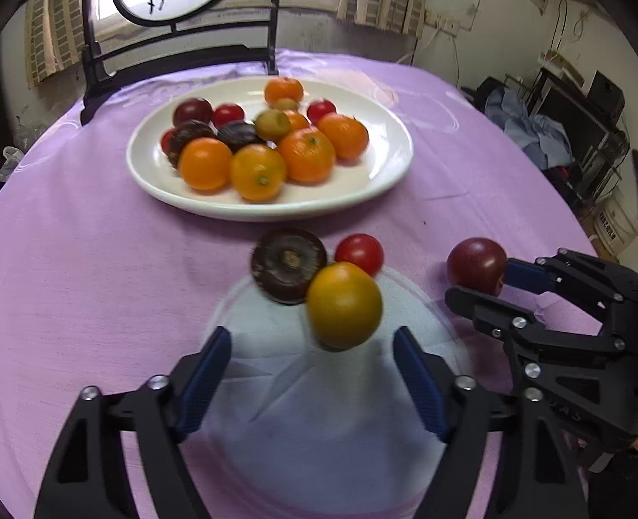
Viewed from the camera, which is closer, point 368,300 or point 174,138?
point 368,300

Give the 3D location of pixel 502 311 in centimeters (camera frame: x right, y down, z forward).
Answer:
(9.1, 2.5, 10.3)

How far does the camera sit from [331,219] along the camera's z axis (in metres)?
0.180

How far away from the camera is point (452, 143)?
28.6cm

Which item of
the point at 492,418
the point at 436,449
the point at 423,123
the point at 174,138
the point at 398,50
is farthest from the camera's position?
the point at 398,50

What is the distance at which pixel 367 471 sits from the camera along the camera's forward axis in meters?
0.094

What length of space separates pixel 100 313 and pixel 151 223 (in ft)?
0.243

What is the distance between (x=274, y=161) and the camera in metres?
0.150

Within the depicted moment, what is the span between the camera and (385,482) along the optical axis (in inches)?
3.54

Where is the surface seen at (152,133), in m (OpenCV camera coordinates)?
(-0.157, -0.121, 0.188)

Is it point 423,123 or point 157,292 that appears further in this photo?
point 423,123

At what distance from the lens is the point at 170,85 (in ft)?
1.017

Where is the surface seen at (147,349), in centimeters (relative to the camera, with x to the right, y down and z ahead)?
(-9.3, 4.9, 11.2)

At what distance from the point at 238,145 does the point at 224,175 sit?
3.5 centimetres

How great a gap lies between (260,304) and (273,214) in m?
0.049

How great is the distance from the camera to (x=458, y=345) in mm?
139

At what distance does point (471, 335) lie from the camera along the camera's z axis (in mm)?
143

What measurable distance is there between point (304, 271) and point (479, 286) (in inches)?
3.78

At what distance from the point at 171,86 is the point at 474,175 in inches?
18.26

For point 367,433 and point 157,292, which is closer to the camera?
point 367,433

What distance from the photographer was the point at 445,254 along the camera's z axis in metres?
0.179

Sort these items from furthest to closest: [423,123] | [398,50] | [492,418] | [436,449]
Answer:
[398,50] > [423,123] > [436,449] > [492,418]

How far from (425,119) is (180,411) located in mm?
403
